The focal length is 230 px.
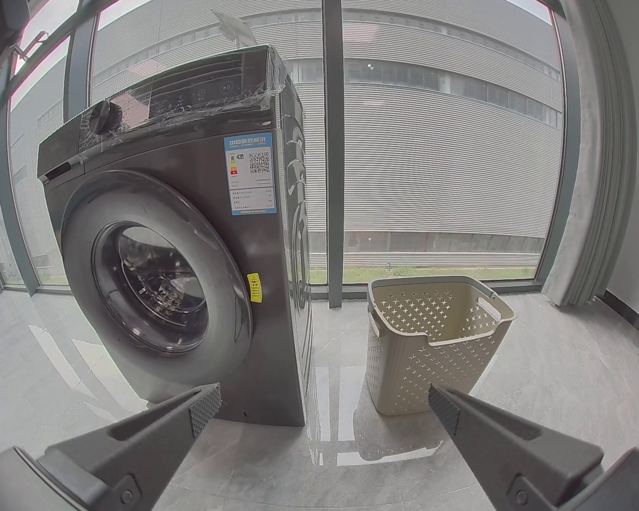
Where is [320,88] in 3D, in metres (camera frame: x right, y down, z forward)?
(0.003, -0.692, 0.819)

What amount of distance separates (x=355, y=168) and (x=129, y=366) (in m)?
1.108

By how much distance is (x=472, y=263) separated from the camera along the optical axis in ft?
3.832

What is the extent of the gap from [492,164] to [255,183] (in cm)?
121.5

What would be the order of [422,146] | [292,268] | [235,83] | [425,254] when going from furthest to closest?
[425,254]
[422,146]
[292,268]
[235,83]

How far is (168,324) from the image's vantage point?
473 mm

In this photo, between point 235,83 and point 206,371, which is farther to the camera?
point 206,371

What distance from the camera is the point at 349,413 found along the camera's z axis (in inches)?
22.85

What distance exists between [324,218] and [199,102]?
2.599 ft

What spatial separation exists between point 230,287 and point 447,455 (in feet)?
2.276

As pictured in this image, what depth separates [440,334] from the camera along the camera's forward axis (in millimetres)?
731

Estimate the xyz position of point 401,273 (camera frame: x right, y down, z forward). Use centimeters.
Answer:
(45.0, 9.4, 118.5)

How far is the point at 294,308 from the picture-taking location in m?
0.401

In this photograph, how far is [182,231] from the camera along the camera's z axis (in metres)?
0.326

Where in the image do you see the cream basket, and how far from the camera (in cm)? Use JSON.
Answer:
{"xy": [431, 349], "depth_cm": 44.3}

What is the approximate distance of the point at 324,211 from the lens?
3.298 ft

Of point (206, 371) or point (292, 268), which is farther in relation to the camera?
point (206, 371)

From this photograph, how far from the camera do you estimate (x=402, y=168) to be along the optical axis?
965mm
